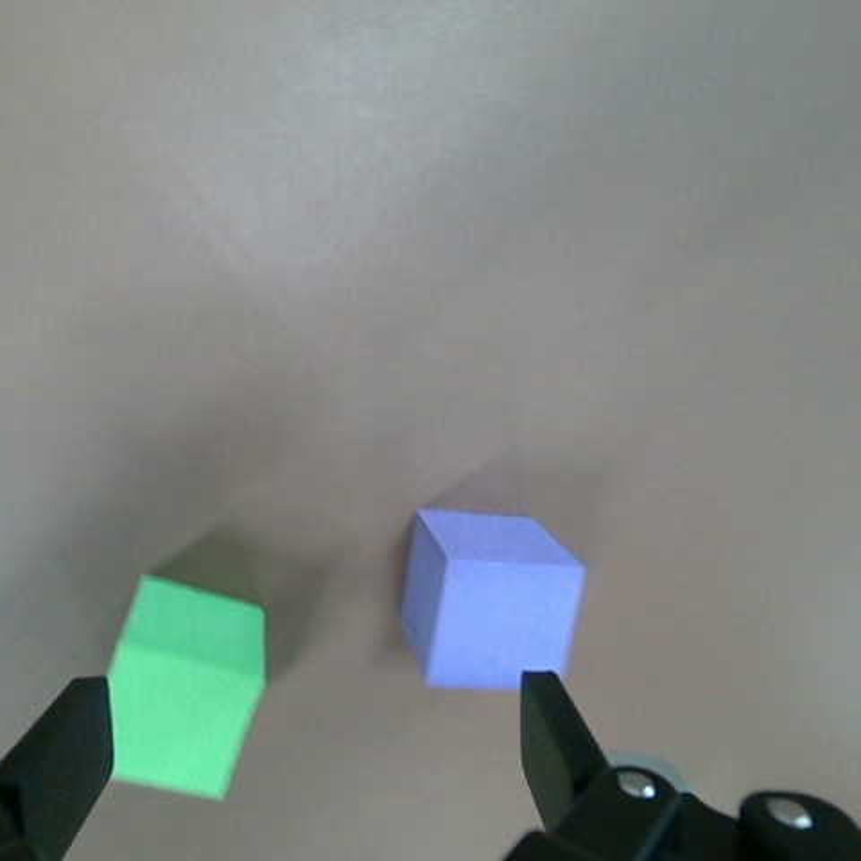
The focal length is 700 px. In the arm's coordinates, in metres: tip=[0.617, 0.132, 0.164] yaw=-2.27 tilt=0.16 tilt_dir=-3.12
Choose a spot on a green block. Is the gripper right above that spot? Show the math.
Green block: pixel (189, 691)
Spot straight below the gripper: (297, 477)
Error right in the picture: about -0.048 m
Error up in the picture: about -0.068 m
Picture right, in the arm's axes = (cos(yaw), sin(yaw)) = (cos(-2.27), sin(-2.27)) = (-0.644, -0.765)
Picture up, in the arm's axes = (-sin(yaw), cos(yaw)) = (0.765, -0.644)
Move = error right * picture right + error up * picture up = -0.048 * (-0.644, -0.765) + (-0.068) * (0.765, -0.644) = (-0.021, 0.081) m
Target = tip + move = (0.617, 0.132) + (-0.021, 0.081) = (0.596, 0.213) m
Length of the move = sqrt((-0.021)^2 + 0.081^2) = 0.084 m
Lined up (within 0.02 m)? 0.084 >= 0.02, so no
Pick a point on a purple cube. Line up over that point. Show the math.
Purple cube: pixel (494, 598)
Spot straight below the gripper: (297, 477)
Error right in the picture: about 0.078 m
Error up in the picture: about -0.038 m
Picture right, in the arm's axes = (cos(yaw), sin(yaw)) = (cos(-2.27), sin(-2.27)) = (-0.644, -0.765)
Picture up, in the arm's axes = (-sin(yaw), cos(yaw)) = (0.765, -0.644)
Move = error right * picture right + error up * picture up = 0.078 * (-0.644, -0.765) + (-0.038) * (0.765, -0.644) = (-0.079, -0.035) m
Target = tip + move = (0.617, 0.132) + (-0.079, -0.035) = (0.538, 0.097) m
Length of the move = sqrt((-0.079)^2 + (-0.035)^2) = 0.086 m
Lined up to begin with (within 0.02 m)? 0.086 >= 0.02, so no
